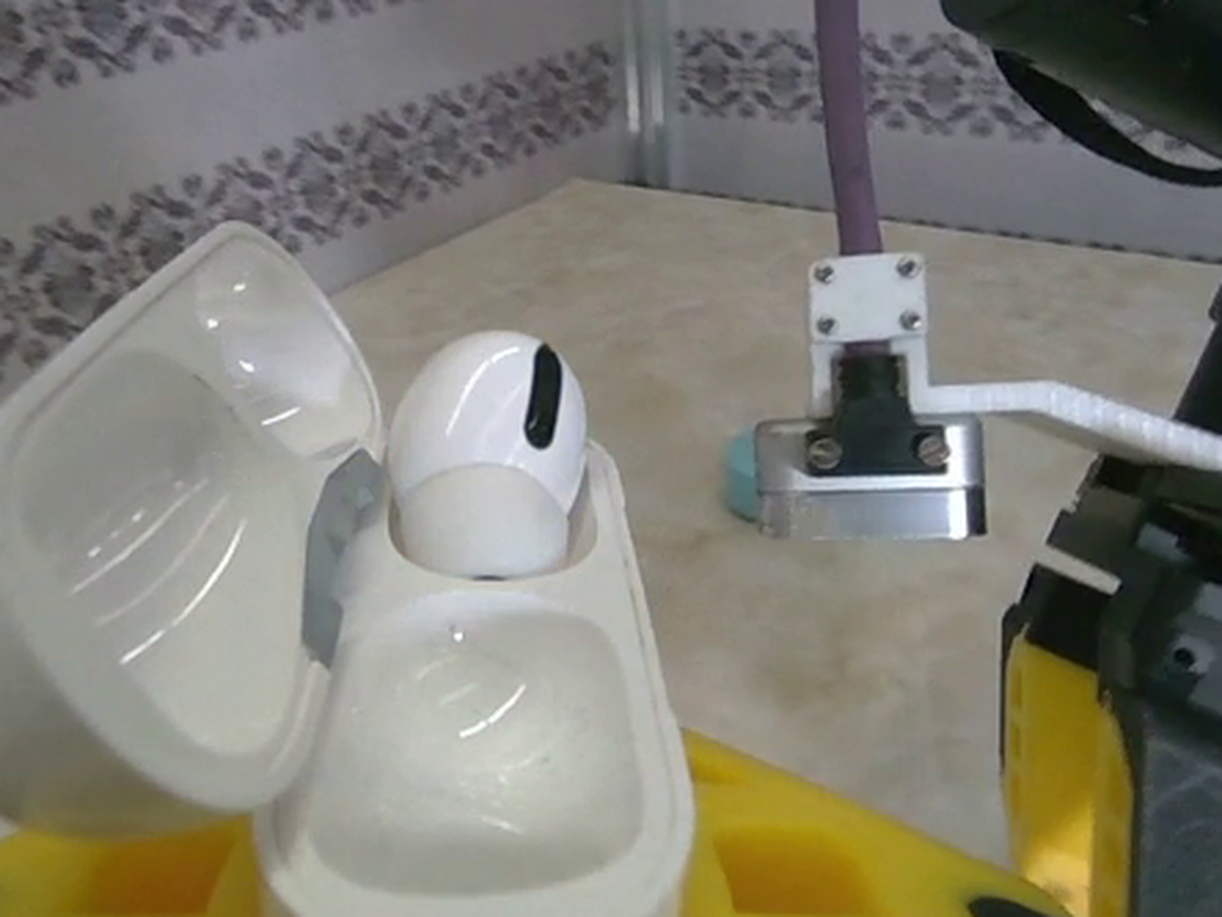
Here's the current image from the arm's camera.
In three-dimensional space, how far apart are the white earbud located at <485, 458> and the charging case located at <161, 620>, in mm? Approximately 28 mm.
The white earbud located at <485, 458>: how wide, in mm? I'd put it at 15 mm.
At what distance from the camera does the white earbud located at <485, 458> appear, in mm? Estimated at 81 mm.
